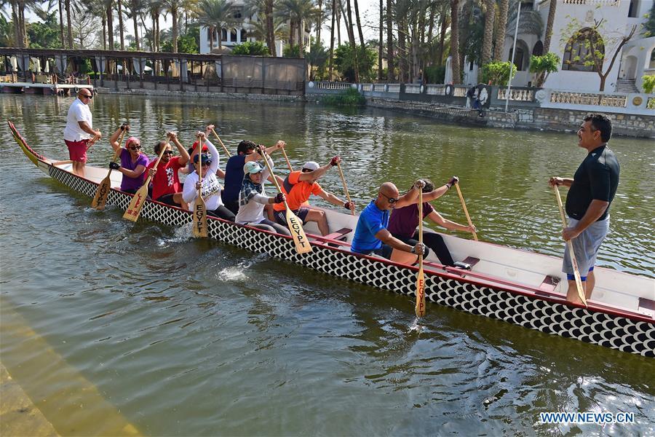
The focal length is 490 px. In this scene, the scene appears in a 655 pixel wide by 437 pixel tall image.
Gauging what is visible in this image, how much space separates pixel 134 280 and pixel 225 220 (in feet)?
6.66

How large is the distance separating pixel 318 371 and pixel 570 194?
363cm

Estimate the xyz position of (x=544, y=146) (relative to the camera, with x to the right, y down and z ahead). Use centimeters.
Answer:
(1036, -343, 2353)

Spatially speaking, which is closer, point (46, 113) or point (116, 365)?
point (116, 365)

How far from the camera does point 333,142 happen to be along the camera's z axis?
2375 centimetres

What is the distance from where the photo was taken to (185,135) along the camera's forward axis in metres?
24.0

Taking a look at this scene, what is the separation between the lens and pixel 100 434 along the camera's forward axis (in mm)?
4523

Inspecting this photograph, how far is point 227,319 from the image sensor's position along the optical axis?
6.65 meters

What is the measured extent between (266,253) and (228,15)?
73.9 m

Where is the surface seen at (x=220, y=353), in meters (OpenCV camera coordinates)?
(-1.28, 1.61, 5.88)

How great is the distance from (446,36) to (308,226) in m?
49.1

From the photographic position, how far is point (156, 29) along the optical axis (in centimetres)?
6781

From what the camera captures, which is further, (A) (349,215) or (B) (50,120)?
(B) (50,120)

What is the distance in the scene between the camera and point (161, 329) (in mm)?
6297

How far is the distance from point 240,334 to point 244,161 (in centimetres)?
387

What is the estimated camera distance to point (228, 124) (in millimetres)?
29484

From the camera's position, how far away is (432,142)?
79.0 feet

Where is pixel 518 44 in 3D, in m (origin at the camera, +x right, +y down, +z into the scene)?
(16.97, -15.48, 43.69)

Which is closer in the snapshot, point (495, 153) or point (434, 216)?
point (434, 216)

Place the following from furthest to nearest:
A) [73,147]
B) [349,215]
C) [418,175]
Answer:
[418,175]
[73,147]
[349,215]

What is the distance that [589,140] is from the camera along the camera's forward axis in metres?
5.55

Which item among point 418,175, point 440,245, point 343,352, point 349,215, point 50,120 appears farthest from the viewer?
point 50,120

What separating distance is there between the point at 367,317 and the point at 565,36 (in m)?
39.2
